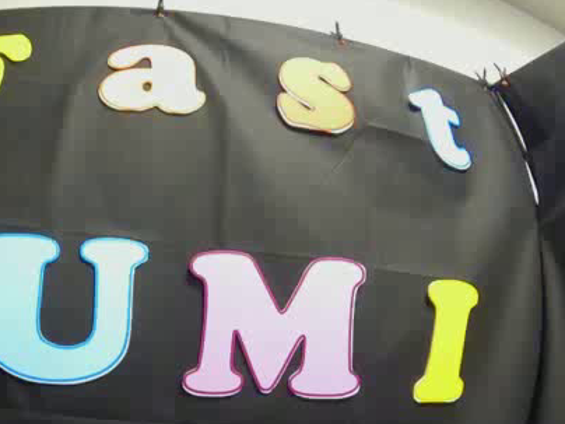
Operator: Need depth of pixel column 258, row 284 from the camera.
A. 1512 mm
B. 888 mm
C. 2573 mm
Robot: B
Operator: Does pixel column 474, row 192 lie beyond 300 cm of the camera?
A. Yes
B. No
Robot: B
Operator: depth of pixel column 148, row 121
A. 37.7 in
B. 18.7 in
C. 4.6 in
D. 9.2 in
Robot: A
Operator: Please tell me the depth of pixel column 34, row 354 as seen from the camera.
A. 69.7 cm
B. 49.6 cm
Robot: A
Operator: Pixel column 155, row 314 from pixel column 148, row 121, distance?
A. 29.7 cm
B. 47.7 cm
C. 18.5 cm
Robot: B
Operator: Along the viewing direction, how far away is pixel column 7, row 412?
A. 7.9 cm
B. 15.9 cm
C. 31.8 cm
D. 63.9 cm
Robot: D
